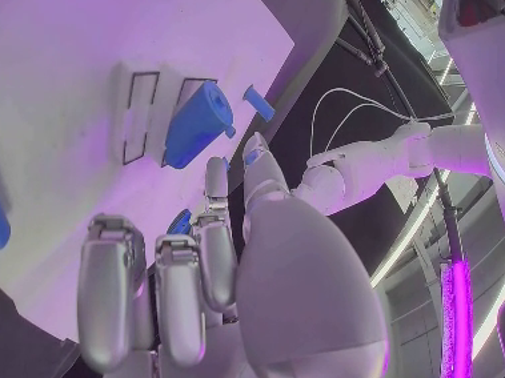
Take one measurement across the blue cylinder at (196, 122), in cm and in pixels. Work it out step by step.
Actual size ≈ 5.4 cm
Edge pixels: (165, 143), (228, 103)
Size in pixels = √((228 - 165)² + (143 - 103)²) = 75 px
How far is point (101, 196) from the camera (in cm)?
11.2
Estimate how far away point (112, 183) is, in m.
0.117
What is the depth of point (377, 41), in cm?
43.1
